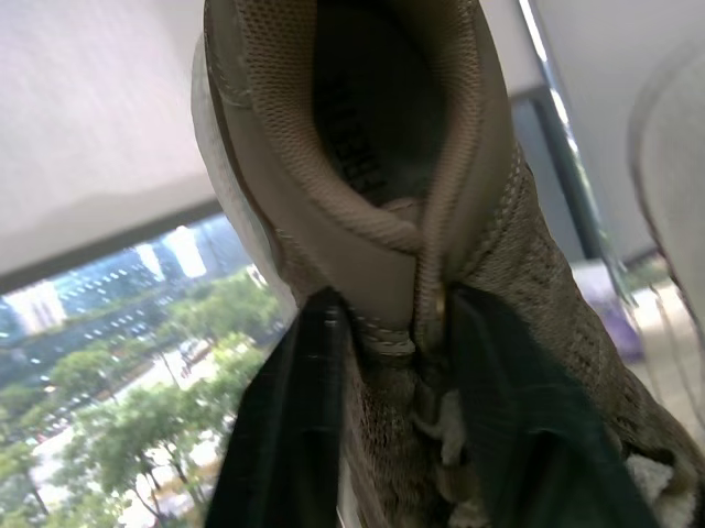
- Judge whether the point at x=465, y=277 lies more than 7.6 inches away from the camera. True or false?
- False.
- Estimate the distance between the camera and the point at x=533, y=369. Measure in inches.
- 2.7 inches.
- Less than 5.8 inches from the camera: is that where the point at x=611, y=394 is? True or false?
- True.
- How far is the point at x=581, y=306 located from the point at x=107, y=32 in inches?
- 31.9 inches.
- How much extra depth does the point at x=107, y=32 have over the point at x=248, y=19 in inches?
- 23.7 inches.
